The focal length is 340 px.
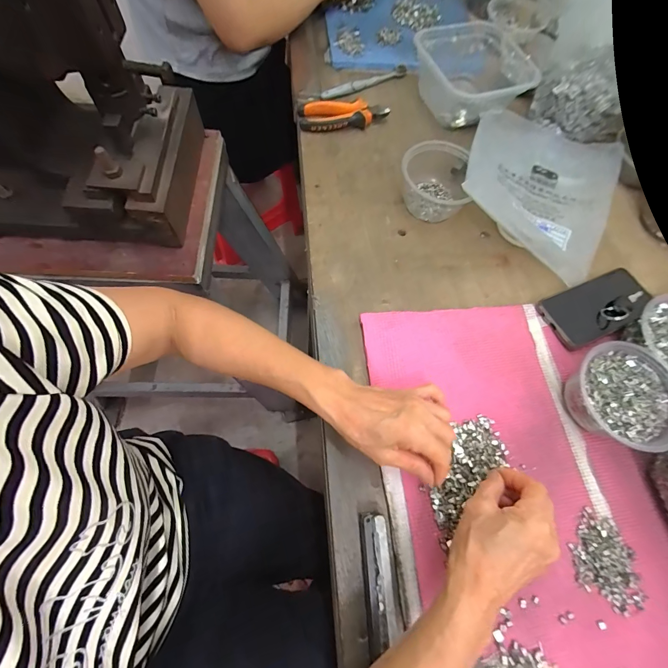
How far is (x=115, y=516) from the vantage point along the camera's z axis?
0.242m

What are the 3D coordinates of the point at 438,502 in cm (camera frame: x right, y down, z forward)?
(10.9, 17.6, 35.2)

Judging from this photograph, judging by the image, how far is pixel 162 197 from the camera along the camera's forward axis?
436 millimetres

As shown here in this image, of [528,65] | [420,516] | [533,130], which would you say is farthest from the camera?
[528,65]

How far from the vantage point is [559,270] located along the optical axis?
474 millimetres

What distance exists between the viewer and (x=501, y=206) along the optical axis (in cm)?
47.1

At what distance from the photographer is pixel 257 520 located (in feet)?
1.715

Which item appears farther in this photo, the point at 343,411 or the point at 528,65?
the point at 528,65

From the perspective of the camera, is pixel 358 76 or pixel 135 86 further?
pixel 358 76

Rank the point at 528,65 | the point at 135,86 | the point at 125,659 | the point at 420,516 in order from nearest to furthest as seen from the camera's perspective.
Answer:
the point at 125,659 → the point at 420,516 → the point at 135,86 → the point at 528,65

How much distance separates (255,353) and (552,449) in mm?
350

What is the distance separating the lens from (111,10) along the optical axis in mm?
345

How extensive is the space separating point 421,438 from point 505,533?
9.4cm

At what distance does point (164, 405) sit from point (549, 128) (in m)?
1.130

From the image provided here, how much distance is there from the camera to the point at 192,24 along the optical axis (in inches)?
24.53

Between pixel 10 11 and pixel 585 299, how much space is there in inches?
26.57

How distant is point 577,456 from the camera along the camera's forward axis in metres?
0.383

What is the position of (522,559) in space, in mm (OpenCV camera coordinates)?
(146, 175, 261)

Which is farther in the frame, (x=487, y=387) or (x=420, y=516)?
(x=487, y=387)

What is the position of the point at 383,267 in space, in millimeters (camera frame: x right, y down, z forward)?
(70, -94, 476)

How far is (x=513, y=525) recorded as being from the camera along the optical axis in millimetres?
270

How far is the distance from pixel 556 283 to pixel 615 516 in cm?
29.1

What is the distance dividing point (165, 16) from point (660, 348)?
3.046ft
